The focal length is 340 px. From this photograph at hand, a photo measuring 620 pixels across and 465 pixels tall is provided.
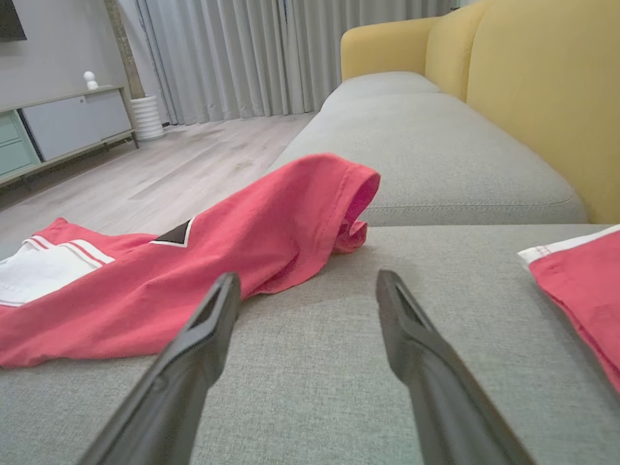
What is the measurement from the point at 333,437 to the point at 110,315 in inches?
6.71

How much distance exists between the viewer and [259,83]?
3548 millimetres

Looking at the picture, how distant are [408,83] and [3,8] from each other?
2.473 metres

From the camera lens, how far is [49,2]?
8.017 feet

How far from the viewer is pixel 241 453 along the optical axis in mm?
158

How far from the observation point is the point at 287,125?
304.3 centimetres

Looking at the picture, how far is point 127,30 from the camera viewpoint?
326.0 cm

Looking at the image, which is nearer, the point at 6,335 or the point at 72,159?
the point at 6,335

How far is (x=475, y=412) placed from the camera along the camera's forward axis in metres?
0.062

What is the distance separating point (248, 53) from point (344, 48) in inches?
50.69

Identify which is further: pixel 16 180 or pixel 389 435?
pixel 16 180

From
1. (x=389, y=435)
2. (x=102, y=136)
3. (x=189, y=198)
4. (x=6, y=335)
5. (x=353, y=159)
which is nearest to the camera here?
(x=389, y=435)

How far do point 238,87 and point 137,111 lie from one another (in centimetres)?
107.0

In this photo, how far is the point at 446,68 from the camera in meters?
1.654

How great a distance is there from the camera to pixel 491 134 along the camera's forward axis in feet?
2.428

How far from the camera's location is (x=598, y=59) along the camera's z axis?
530mm

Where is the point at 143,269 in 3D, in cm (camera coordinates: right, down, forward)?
(-12.6, 2.8, 25.4)

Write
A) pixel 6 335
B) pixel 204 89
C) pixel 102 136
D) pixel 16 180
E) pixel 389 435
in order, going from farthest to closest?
pixel 204 89, pixel 102 136, pixel 16 180, pixel 6 335, pixel 389 435

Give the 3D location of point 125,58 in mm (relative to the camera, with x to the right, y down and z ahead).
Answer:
(-1608, -1509, 2984)

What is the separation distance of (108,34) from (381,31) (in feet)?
7.740

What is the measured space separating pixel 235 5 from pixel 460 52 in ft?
8.778

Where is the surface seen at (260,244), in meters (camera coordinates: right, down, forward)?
(-0.038, 0.010, 0.262)

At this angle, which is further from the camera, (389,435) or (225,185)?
(225,185)
